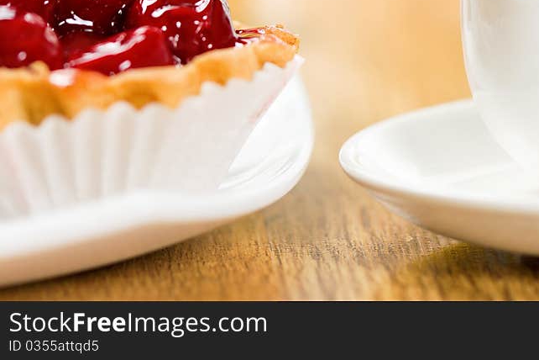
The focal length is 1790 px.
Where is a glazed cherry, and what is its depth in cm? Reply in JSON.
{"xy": [125, 52], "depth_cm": 37.8}
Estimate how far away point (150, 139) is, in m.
0.378
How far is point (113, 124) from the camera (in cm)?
37.4
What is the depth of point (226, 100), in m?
0.383
